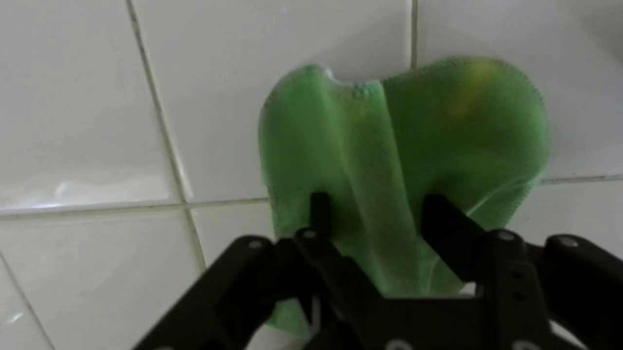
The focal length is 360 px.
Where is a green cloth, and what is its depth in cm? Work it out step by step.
Position in the image: (435, 130)
Endpoints: (267, 186), (542, 171)
Span in the image = √((542 - 267)² + (186 - 171)²) = 275 px
Physical span ≈ 11.9 cm
Depth = focal length × physical span / span in the image = 360 × 11.9 / 275 = 15.6 cm
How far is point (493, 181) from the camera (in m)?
0.152
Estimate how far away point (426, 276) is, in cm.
16.7
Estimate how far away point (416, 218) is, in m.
0.160
